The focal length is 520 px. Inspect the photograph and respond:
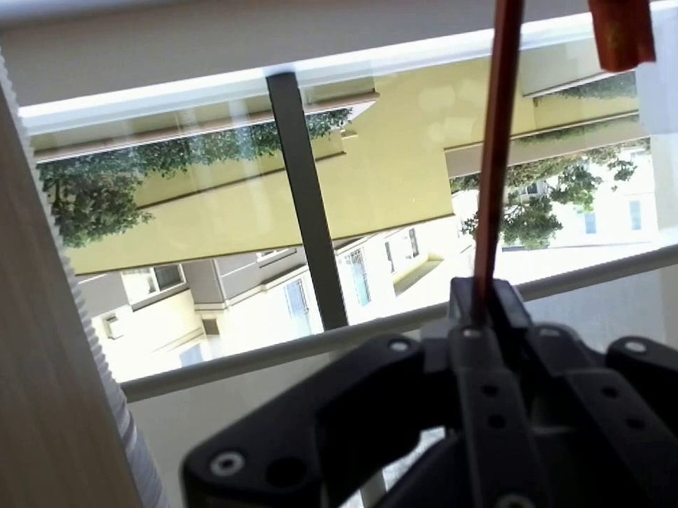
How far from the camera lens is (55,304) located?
0.198 metres

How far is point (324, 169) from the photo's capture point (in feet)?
3.251

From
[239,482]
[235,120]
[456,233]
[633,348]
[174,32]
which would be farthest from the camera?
[456,233]

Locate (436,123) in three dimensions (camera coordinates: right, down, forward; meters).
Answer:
(0.195, -0.262, 1.027)

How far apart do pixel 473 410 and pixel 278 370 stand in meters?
0.900

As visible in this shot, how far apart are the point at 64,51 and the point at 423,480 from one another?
835 mm

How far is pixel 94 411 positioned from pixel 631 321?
107.5 cm

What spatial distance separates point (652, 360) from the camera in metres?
0.109

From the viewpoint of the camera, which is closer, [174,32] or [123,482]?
[123,482]

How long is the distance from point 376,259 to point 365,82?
13.54 inches

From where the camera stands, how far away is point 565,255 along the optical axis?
3.746 feet

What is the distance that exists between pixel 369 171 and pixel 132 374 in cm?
58.7

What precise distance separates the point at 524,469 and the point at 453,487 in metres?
0.012

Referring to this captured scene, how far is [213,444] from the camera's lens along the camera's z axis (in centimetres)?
9.1

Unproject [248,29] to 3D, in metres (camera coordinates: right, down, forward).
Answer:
(-0.130, -0.328, 0.771)

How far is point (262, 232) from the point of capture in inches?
40.26

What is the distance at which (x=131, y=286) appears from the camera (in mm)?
1032

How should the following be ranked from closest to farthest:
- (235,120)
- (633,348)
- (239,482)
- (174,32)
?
(239,482), (633,348), (174,32), (235,120)

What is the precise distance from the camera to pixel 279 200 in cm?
100.9

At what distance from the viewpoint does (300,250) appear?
1.023 meters

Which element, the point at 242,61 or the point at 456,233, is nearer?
the point at 242,61

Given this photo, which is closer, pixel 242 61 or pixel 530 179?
pixel 242 61

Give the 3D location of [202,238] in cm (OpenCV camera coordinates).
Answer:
(-26.0, -2.9, 102.3)
